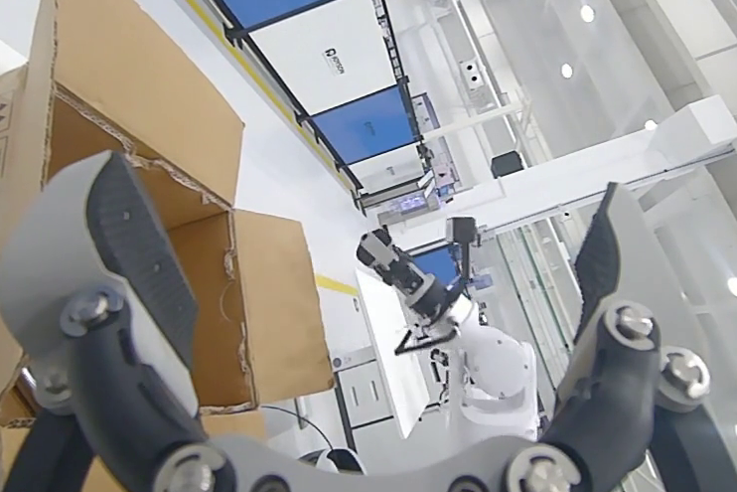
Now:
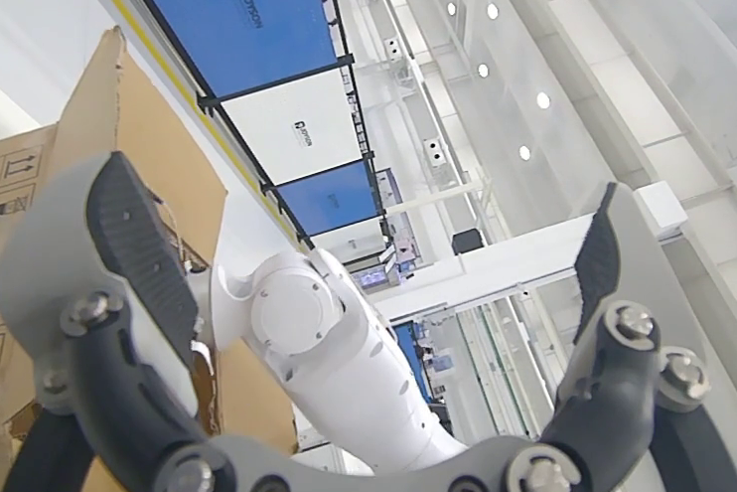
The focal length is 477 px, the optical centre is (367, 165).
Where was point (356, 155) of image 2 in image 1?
[390, 81]
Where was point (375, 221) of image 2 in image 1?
[413, 147]
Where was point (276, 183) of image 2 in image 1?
[311, 113]
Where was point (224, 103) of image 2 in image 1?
[253, 34]
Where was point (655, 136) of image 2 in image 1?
[709, 47]
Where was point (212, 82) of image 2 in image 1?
[237, 12]
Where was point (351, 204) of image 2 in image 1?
[387, 130]
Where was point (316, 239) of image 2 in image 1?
[354, 167]
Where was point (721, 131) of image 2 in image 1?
out of view
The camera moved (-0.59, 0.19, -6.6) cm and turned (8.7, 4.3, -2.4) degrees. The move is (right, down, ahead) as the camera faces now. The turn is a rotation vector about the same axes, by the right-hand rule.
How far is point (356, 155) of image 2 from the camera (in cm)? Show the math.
Match in image 1: (390, 81)
Lens distortion: small
With the camera's turn undone = (390, 81) rotated by (-8.7, -4.3, 2.4) degrees = (356, 155)
Shift in x = 356 − 356 = 0 px, too small to triangulate
Estimated depth ≈ 422.2 cm
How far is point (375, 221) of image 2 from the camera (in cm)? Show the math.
Match in image 1: (413, 147)
Lens distortion: small
With the camera's turn undone = (413, 147) rotated by (-8.7, -4.3, 2.4) degrees = (376, 221)
Shift in x = 376 − 375 = 1 px, too small to triangulate
Estimated depth ≈ 525.1 cm
